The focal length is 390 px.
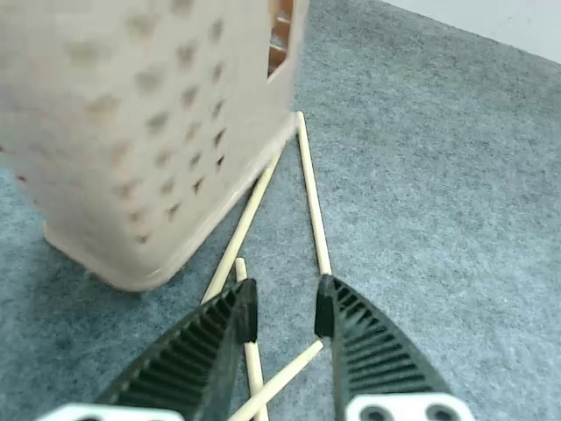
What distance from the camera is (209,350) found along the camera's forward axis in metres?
0.093

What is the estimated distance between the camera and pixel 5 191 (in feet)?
0.669

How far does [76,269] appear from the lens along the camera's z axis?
18.7 centimetres

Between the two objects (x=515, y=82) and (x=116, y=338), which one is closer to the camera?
(x=116, y=338)

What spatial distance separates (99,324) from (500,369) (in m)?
0.193

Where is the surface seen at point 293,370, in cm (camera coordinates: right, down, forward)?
(0.0, 7.1, 17.6)

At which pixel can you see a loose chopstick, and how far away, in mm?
[251,352], 177 mm

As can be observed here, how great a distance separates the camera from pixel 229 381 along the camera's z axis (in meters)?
0.098

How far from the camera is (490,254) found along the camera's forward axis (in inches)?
9.56

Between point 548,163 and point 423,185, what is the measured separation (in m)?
0.121

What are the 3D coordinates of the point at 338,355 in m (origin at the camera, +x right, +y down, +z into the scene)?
(0.011, 0.034, 0.093)

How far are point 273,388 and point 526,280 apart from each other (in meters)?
0.166

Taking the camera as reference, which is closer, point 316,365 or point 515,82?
point 316,365

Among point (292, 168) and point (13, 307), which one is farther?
point (292, 168)

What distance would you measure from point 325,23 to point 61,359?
34.0cm

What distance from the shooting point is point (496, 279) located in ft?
0.763

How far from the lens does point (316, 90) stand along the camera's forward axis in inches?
12.14

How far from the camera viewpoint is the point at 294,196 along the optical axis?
0.240 m
